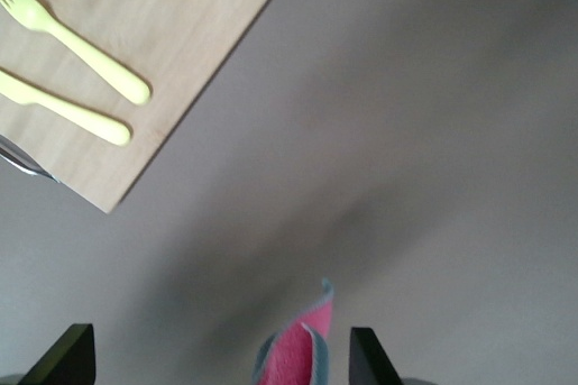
Input: Does the robot need to move its hand up or down, as its camera sees things, to point at the cloth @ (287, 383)?
Output: down
Input: Sideways distance, fingertips to the cloth in centimetres? Use signs: + is right.
Output: +2.7
Input: Question for the scene: gripper goes 2 cm ahead in its facing direction — is the cloth still beyond it? Answer yes or no.
Output: yes
